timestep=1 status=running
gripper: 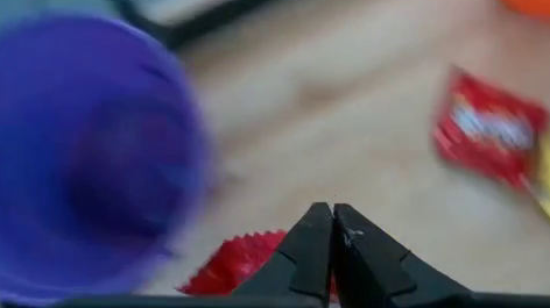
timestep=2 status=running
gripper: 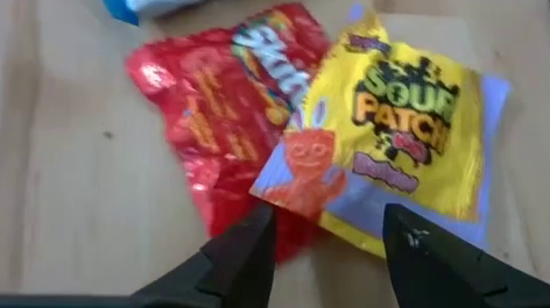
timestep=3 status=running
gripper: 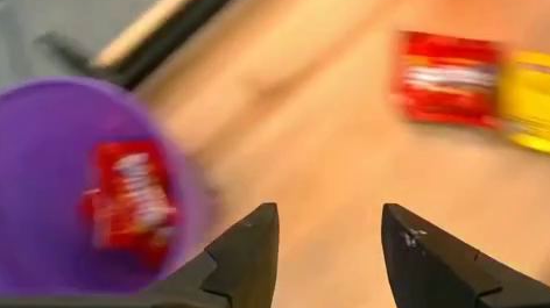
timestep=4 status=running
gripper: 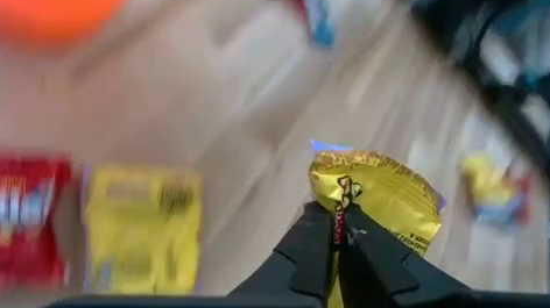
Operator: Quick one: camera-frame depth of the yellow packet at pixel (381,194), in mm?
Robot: 114 millimeters.
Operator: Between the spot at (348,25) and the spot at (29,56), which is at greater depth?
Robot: The spot at (348,25).
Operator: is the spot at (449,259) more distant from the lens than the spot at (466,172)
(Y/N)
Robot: N.
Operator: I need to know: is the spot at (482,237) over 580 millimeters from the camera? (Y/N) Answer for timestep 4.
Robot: N.
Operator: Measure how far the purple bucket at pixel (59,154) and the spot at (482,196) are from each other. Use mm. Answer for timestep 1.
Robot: 315 millimeters.
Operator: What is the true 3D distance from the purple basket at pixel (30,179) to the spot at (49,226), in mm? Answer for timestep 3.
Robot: 36 millimeters.
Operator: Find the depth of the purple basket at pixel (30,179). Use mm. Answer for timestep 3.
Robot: 271 millimeters.
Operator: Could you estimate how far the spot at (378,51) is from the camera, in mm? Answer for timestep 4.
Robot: 463 millimeters.
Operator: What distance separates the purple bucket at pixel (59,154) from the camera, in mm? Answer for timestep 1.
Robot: 272 millimeters.
